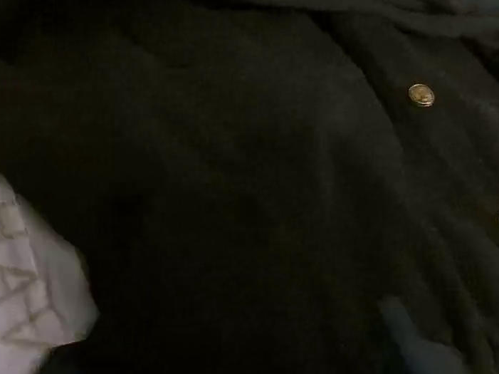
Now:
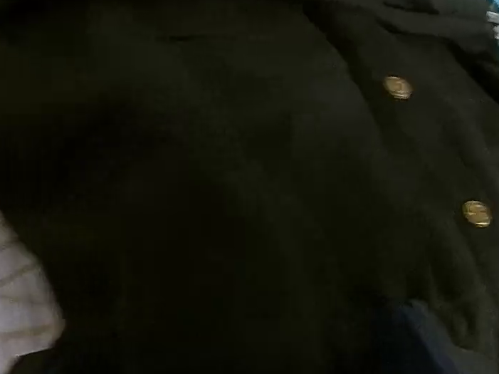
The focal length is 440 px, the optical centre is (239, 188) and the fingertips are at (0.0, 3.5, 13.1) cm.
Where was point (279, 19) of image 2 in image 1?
[288, 32]
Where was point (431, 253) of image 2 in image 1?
[465, 268]
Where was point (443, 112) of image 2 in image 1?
[467, 115]
